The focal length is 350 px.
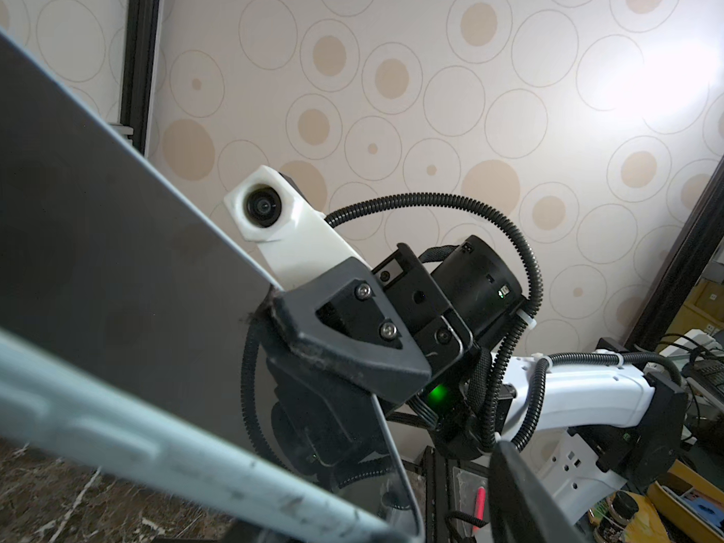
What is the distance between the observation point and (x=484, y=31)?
21.07 inches

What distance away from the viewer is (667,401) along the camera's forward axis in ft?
1.03

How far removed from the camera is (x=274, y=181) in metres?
0.20

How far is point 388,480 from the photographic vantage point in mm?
98

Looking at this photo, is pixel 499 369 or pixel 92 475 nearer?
pixel 499 369

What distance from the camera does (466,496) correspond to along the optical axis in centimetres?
68.5

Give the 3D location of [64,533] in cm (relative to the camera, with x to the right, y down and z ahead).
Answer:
(-38.1, 31.8, 50.2)

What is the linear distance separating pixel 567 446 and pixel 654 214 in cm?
42.9

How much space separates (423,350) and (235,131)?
0.63m

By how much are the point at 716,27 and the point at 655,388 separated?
546 mm

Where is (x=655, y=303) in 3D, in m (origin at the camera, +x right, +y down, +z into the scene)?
(0.539, 0.055, 0.582)

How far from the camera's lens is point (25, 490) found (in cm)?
53.7

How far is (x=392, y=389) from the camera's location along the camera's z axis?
144 mm

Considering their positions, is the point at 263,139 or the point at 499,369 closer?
the point at 499,369

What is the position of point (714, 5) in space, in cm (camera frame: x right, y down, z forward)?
(53.6, -37.8, 46.1)

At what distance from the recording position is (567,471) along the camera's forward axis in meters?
0.39

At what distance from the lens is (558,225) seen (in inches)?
23.47

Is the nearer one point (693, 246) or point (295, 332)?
point (295, 332)

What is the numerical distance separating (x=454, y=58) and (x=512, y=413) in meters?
0.52

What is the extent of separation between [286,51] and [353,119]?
15.4cm

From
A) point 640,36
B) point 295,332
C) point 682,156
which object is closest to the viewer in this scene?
point 295,332

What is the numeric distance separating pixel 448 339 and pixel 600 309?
62.5cm

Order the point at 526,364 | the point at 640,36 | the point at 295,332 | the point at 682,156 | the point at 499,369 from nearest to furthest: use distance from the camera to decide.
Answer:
the point at 295,332 → the point at 499,369 → the point at 526,364 → the point at 640,36 → the point at 682,156
